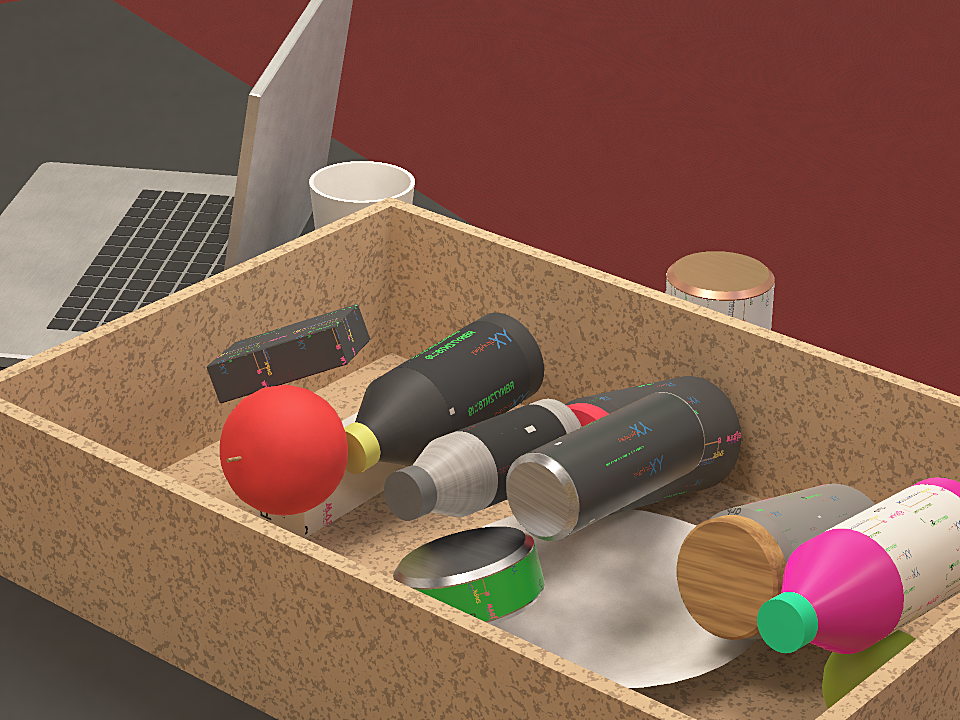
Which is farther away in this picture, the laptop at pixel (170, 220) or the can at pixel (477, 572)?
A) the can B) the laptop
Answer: B
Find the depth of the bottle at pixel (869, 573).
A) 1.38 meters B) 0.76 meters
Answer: A
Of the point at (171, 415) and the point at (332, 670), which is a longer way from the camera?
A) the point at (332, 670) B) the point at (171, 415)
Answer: B
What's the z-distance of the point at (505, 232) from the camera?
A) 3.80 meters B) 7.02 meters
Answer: A
